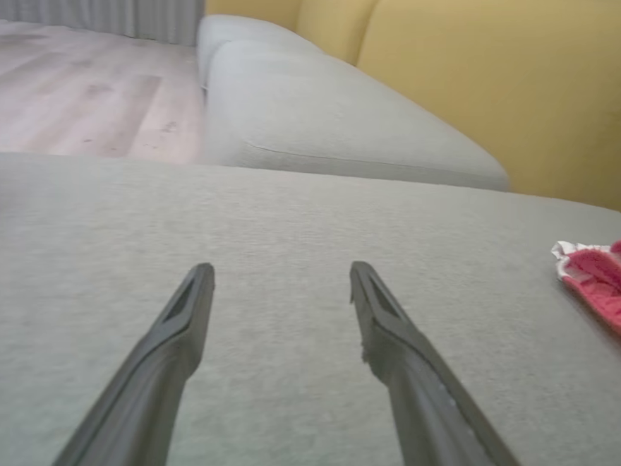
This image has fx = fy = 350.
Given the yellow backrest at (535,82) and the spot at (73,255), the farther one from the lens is the yellow backrest at (535,82).
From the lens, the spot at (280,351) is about 166 mm away.
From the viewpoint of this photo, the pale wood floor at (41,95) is 1394 mm away.
